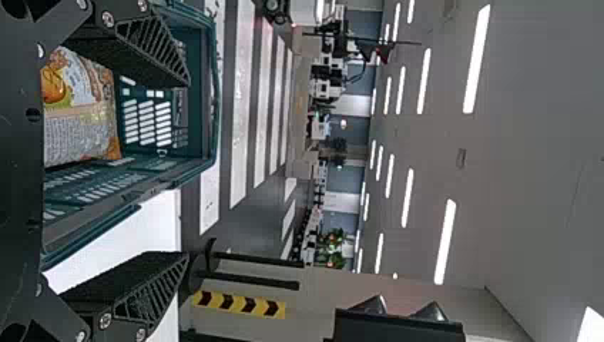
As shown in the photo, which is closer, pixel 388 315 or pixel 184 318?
pixel 388 315

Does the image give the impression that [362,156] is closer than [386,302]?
No

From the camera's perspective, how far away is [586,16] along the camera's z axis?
215.6cm

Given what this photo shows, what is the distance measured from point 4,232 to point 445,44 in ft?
19.505

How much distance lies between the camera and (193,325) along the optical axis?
259.3cm

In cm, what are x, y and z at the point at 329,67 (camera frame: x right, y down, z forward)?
(79.3, -292.8, 886.7)

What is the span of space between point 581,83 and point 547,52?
0.544m

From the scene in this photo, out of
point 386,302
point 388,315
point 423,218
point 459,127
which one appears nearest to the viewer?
point 388,315

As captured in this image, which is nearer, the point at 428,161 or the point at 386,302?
the point at 386,302

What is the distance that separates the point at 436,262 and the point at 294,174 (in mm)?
3474

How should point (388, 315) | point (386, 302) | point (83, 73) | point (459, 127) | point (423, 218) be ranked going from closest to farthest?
1. point (83, 73)
2. point (388, 315)
3. point (386, 302)
4. point (459, 127)
5. point (423, 218)

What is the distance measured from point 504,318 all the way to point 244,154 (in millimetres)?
2982

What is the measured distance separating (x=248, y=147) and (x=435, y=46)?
13.420 feet

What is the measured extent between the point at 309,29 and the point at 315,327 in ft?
19.298

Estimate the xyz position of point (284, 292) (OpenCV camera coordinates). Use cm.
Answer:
(-15.9, 109.6, 273.9)

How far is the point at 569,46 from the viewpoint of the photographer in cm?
226.8

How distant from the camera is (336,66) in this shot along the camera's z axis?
9532 millimetres

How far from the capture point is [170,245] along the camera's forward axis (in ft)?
2.205

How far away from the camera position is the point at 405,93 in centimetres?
776.0

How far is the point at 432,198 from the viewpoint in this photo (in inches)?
194.63

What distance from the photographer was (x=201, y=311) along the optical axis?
2.582 metres

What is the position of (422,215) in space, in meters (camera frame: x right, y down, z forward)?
(2.087, 0.806, 5.355)

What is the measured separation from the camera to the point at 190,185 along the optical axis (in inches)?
93.08
